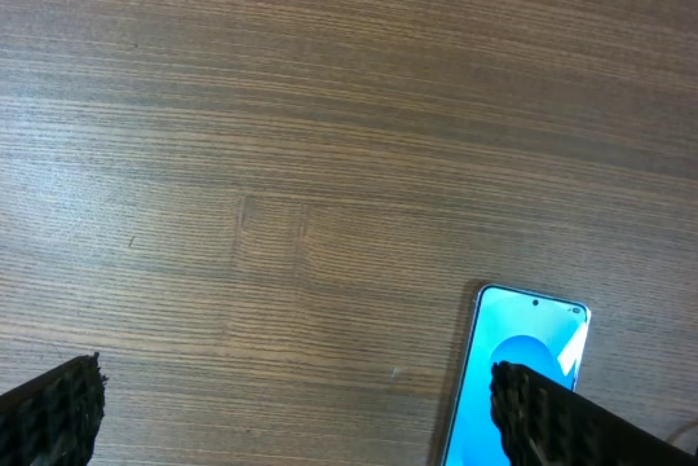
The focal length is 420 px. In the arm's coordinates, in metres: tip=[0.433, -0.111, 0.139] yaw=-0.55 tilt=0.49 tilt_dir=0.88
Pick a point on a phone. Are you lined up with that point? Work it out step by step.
Phone: at (530, 325)
Where the gripper would land: (284, 300)
Gap right in the picture ≈ 0.147 m
Gap up in the picture ≈ -0.013 m
Picture right, in the arm's axes = (cos(yaw), sin(yaw)) = (cos(-0.55), sin(-0.55)) = (0.853, -0.523)
Picture up, in the arm's axes = (-sin(yaw), cos(yaw)) = (0.523, 0.853)
Move = gap right * picture right + gap up * picture up = 0.147 * (0.853, -0.523) + (-0.013) * (0.523, 0.853) = (0.119, -0.088) m
New position = tip + move = (0.433, -0.111) + (0.119, -0.088) = (0.552, -0.199) m
Distance to move = sqrt(0.119^2 + (-0.088)^2) = 0.148 m
Lined up (within 0.02 m)? 0.148 >= 0.02, so no
